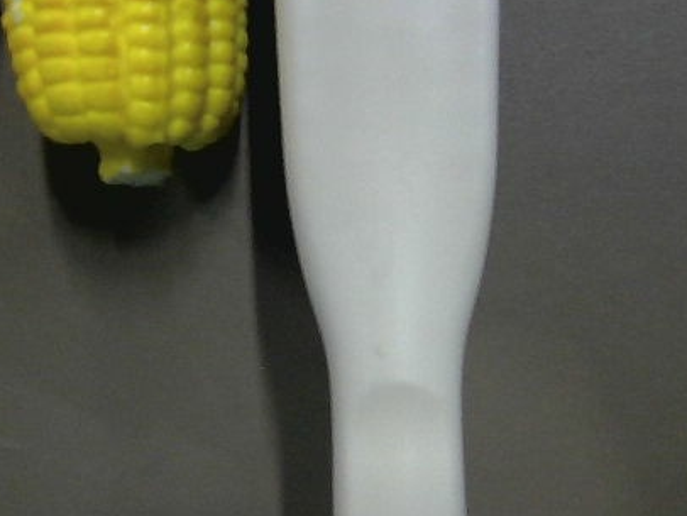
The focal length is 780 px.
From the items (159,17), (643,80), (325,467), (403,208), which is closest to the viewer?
(403,208)

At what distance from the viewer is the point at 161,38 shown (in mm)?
167

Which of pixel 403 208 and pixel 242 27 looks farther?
pixel 242 27

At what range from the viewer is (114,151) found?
0.584ft

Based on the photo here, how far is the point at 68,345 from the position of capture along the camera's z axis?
223 mm

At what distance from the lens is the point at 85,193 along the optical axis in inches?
8.48

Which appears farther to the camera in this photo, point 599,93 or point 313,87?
point 599,93

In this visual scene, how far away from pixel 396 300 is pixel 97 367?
0.431 feet

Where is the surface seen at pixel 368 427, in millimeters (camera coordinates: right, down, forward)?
(4, 27, 122)

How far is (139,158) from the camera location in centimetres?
17.9

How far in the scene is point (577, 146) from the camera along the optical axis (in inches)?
8.06

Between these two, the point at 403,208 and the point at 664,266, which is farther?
the point at 664,266

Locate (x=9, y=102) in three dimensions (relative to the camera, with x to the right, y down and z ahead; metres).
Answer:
(-0.092, -0.043, 0.213)

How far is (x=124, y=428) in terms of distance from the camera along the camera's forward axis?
0.225 m

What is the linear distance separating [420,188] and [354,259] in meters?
0.015

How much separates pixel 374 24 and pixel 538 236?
104 mm

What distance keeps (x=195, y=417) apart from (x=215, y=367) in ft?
0.053

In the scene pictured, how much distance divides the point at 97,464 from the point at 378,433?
0.444 ft

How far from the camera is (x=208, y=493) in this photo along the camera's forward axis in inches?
8.91

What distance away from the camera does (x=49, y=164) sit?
215 millimetres

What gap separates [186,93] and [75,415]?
108 millimetres

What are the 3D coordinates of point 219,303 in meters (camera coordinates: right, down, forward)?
(-0.035, 0.013, 0.217)

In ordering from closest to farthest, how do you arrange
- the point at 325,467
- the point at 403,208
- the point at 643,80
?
the point at 403,208
the point at 643,80
the point at 325,467
